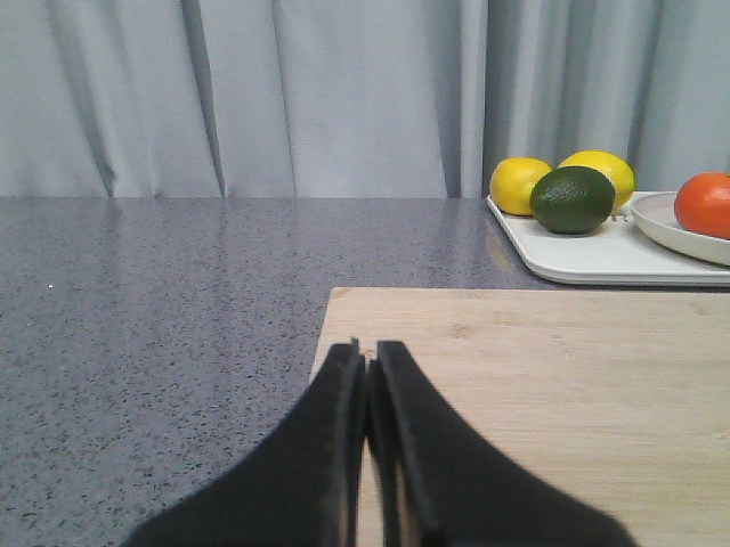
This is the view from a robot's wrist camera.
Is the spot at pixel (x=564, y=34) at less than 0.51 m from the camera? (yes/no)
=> no
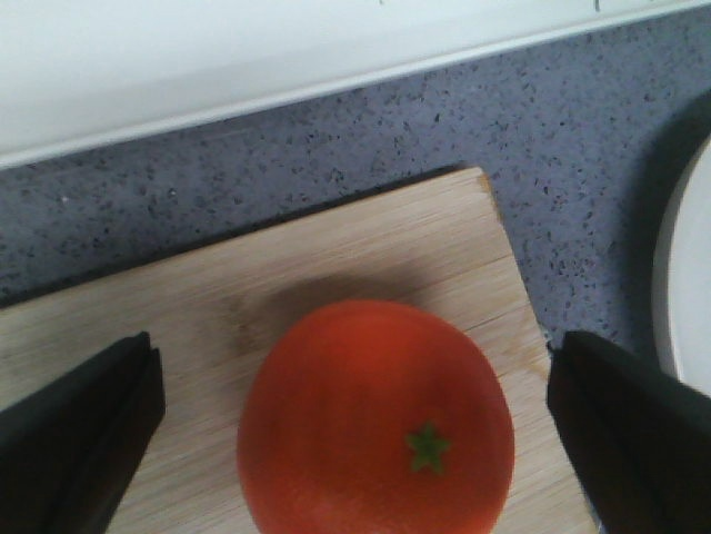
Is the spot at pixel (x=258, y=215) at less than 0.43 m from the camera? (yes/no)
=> yes
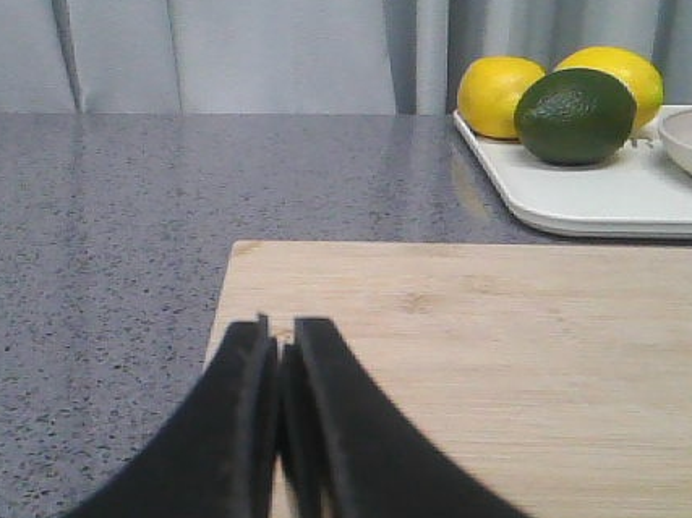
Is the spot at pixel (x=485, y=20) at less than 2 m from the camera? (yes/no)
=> yes
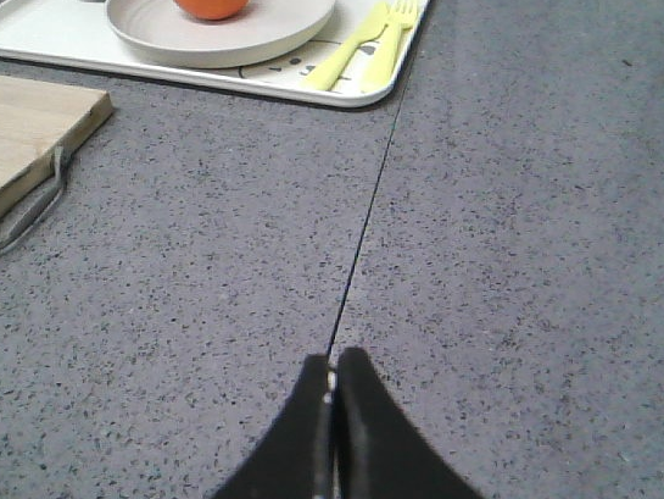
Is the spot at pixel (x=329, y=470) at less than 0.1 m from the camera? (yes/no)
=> yes
